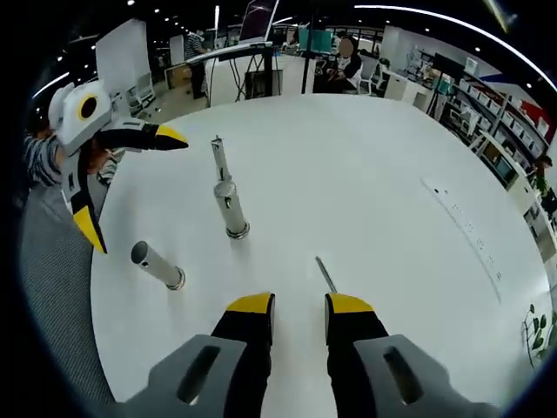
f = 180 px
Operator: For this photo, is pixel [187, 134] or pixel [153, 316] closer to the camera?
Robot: pixel [153, 316]
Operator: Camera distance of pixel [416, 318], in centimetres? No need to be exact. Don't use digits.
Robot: fourteen centimetres
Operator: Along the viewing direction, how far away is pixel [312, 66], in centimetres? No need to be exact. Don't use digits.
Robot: one hundred fifty-three centimetres
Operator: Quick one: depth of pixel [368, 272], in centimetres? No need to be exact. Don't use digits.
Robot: seventeen centimetres
